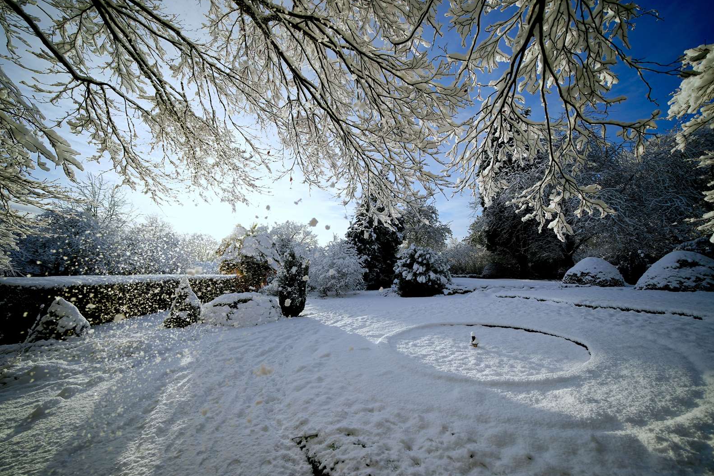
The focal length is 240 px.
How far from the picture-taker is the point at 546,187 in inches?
486

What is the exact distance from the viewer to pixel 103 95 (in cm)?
358

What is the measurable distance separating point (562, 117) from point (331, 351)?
455cm

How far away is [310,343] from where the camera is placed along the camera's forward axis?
15.0 feet

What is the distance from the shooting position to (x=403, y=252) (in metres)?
11.3

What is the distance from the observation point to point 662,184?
10.8 m

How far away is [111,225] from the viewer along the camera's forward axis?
15.3 meters

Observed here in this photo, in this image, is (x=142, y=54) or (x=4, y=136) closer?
(x=4, y=136)

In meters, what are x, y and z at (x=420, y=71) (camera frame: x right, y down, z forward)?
(0.58, -1.51, 2.20)

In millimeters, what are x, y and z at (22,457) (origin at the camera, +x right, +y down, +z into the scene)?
(-2623, 1728, 1895)

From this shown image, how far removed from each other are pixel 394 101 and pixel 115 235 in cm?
2005

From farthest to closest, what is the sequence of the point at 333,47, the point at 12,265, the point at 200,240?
the point at 200,240
the point at 12,265
the point at 333,47

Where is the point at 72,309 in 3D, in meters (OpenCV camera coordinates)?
(-5.73, 1.45, 4.88)

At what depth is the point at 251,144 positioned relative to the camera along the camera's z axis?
174 inches

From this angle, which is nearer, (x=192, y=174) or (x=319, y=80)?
(x=319, y=80)

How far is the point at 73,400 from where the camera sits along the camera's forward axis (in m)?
2.70

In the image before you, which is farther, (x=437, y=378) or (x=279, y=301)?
(x=279, y=301)

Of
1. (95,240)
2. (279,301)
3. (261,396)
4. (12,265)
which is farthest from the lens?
(95,240)

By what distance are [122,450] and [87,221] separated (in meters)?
18.5

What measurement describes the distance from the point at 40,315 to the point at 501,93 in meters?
8.76

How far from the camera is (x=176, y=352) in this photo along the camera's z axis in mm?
4112

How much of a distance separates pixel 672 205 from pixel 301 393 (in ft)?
53.8

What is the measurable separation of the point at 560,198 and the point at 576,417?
2086 mm
